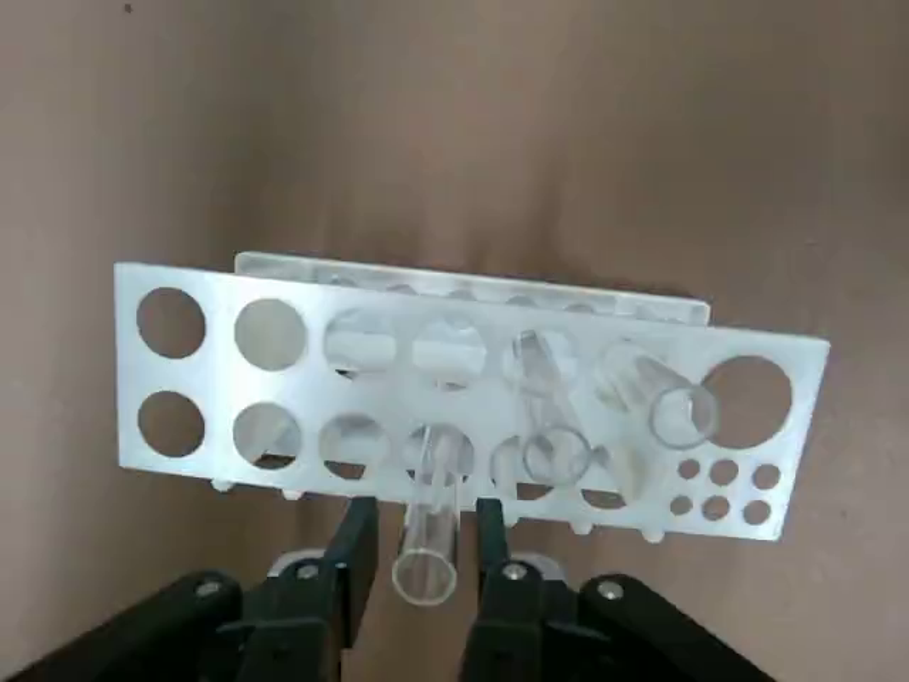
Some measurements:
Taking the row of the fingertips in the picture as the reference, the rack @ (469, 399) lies above it.
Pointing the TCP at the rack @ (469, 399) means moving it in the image up.
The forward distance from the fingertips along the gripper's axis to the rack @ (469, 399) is 19 mm.
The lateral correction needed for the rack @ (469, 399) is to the right.
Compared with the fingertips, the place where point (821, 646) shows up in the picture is lower.
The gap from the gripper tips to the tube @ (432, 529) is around 18 mm.
